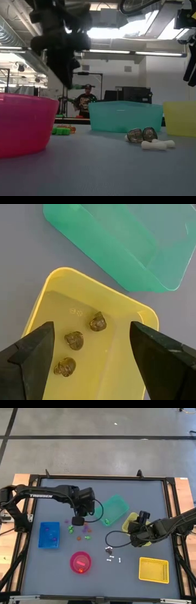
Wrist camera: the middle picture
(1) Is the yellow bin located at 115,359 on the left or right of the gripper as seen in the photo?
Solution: right
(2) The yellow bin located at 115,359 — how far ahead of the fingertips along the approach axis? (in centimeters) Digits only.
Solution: 8
